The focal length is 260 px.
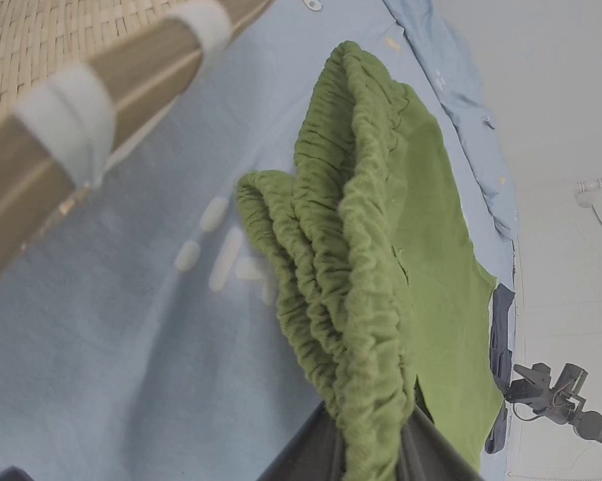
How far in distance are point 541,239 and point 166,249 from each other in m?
1.361

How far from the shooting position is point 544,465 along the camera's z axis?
15.35 inches

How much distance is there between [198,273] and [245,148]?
62 millimetres

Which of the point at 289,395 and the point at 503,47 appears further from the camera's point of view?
the point at 503,47

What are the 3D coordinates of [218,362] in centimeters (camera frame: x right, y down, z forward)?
(-3.5, 4.8, 9.8)

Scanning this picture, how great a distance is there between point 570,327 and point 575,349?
0.090 m

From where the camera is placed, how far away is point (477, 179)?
56.3cm

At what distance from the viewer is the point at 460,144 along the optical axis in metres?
0.488

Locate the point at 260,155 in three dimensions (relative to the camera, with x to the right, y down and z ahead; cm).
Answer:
(-2.1, -4.2, 12.9)

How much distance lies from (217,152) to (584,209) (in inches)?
57.85

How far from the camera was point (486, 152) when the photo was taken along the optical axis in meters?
0.532

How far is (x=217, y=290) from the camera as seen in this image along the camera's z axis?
10.4cm

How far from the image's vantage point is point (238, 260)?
11.2cm

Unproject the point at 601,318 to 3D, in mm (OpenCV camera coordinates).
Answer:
(1069, 267, 492)

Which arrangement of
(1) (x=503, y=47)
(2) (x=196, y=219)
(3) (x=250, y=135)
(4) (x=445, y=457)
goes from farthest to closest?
(1) (x=503, y=47) > (3) (x=250, y=135) > (2) (x=196, y=219) > (4) (x=445, y=457)

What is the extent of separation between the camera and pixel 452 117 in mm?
464

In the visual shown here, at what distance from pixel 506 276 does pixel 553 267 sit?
38.8 centimetres

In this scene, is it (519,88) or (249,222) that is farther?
(519,88)

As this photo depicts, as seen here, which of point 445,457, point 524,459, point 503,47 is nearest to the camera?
point 445,457

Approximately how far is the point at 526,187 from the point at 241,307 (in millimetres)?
1593

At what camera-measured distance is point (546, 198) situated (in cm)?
92.0

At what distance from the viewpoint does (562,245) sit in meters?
0.753
